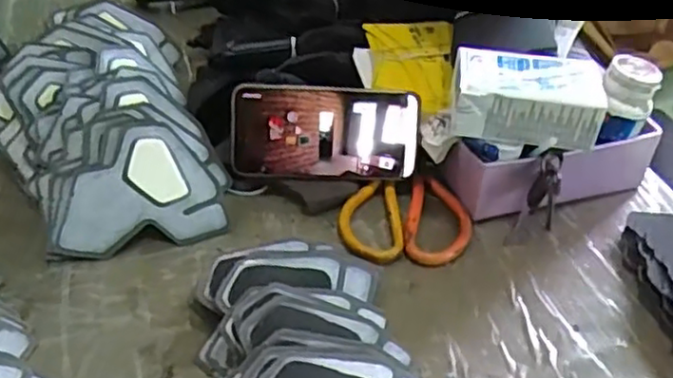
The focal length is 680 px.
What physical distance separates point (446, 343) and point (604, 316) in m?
0.120

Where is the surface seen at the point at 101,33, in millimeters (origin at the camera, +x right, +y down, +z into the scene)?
(-226, -149, 653)

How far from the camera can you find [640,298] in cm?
50.1

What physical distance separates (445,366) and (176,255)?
0.730ft

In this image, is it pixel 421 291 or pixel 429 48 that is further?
pixel 429 48

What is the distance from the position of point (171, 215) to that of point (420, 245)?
7.85 inches

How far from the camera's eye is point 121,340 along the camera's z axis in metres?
0.468

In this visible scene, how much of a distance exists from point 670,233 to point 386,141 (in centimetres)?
23.1

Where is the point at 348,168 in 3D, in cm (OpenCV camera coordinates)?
(1.0, -1.7, 57.6)

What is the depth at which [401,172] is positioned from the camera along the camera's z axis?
22.84 inches

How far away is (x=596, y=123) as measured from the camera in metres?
0.495

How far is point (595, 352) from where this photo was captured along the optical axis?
1.533ft

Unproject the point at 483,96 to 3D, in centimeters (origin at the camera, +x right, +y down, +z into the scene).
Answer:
(10.7, -6.7, 49.5)

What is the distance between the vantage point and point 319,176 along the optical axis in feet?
1.892

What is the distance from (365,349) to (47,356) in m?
0.215

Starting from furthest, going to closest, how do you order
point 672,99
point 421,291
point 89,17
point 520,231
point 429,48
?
1. point 672,99
2. point 89,17
3. point 429,48
4. point 520,231
5. point 421,291

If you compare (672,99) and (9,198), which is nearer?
(9,198)

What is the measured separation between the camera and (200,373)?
0.451m

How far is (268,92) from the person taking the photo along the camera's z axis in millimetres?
566

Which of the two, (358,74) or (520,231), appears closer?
(520,231)

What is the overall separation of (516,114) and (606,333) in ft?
0.555

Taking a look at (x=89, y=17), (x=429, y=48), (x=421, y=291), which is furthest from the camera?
(x=89, y=17)

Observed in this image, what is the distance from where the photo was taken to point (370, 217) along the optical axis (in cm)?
56.7
